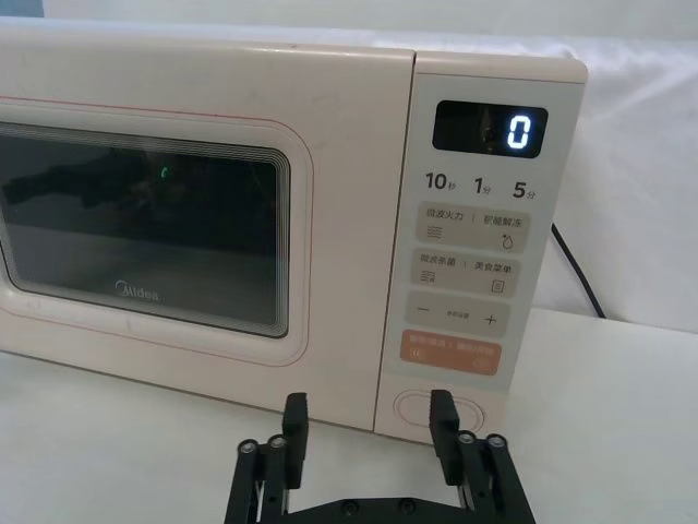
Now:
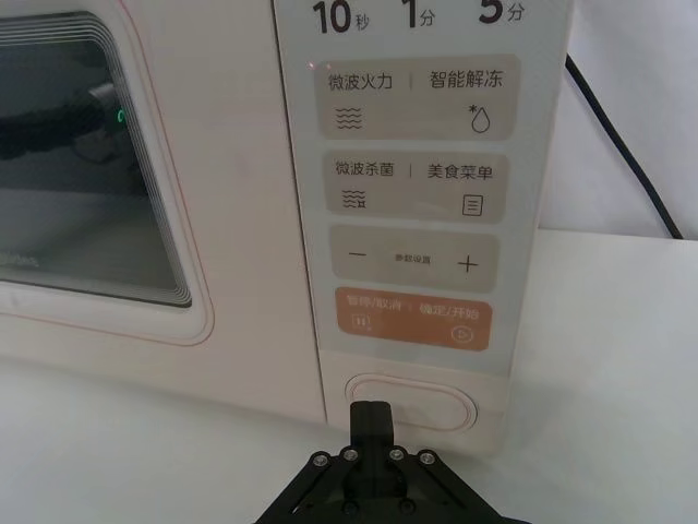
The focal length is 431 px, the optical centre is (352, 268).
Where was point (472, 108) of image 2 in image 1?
[504, 236]
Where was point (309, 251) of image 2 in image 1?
[390, 305]
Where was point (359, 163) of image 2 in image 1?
[435, 256]
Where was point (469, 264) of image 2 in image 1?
[491, 320]
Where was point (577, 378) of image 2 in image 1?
[537, 410]
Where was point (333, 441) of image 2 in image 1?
[372, 445]
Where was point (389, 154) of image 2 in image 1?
[454, 253]
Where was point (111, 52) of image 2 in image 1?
[287, 174]
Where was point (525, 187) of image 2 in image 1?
[527, 279]
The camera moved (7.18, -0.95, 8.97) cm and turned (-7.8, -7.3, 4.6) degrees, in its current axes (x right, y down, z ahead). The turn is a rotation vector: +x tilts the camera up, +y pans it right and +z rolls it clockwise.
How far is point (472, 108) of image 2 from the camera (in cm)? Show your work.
In image 1: (504, 236)
Lens distortion: small
Without the rotation = (504, 236) rotated by (7.8, 7.3, -4.6) degrees = (567, 157)
Parallax in x = 567 - 472 = 95 px
Pixels from centre = 567 - 352 = 215 px
Depth = (focal length × move right - pixels from centre × move ahead) / parallax = (431 × 7.18 - 215 × 8.97) / 95 = (3094.58 - 1928.55) / 95 = 1166.03 / 95 = 12.3 cm
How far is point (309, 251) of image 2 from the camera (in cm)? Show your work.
In image 1: (390, 305)
Lens distortion: small
Without the rotation = (390, 305) rotated by (7.8, 7.3, -4.6) degrees = (447, 241)
Parallax in x = 447 - 309 = 138 px
Pixels from centre = 447 - 352 = 95 px
Depth = (focal length × move right - pixels from centre × move ahead) / parallax = (431 × 7.18 - 95 × 8.97) / 138 = (3094.58 - 852.15) / 138 = 2242.43 / 138 = 16.2 cm
